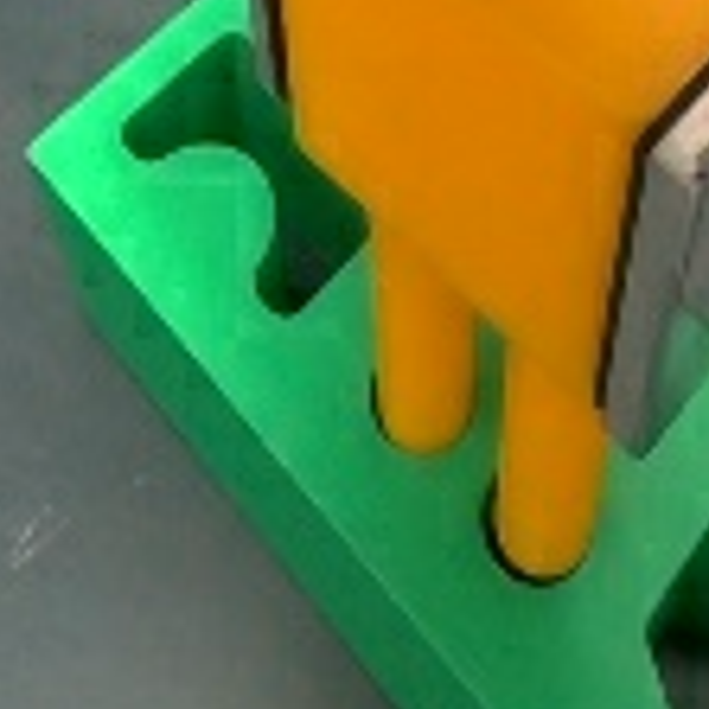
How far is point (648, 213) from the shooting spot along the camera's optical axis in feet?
0.366

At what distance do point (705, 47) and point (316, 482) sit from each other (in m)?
0.112

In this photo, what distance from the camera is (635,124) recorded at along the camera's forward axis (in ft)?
0.360

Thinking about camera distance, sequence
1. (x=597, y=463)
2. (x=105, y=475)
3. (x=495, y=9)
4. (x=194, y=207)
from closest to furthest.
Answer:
(x=495, y=9) → (x=597, y=463) → (x=194, y=207) → (x=105, y=475)

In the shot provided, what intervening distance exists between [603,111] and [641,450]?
40 millimetres

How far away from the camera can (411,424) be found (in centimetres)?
19.9

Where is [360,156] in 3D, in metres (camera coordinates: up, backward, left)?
(0.023, -0.156, -0.001)

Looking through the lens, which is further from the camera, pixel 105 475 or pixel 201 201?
pixel 105 475

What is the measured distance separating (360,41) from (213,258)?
0.093 meters

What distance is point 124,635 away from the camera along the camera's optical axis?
24.6 cm

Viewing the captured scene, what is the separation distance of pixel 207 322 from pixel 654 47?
0.128 m

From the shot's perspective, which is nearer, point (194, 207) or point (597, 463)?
point (597, 463)

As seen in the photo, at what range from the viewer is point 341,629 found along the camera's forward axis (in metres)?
0.234

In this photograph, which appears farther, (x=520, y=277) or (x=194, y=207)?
(x=194, y=207)

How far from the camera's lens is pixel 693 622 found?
0.232 metres

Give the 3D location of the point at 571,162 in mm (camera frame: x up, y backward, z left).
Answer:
(17, -119, -26)

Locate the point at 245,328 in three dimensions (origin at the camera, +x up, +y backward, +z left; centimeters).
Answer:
(0.4, -22.0, 2.3)

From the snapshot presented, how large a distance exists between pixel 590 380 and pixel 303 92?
0.193 feet

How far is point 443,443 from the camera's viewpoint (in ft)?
0.667

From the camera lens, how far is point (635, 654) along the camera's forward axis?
7.30 inches

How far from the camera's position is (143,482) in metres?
0.262

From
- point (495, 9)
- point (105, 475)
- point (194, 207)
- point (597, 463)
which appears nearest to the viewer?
point (495, 9)
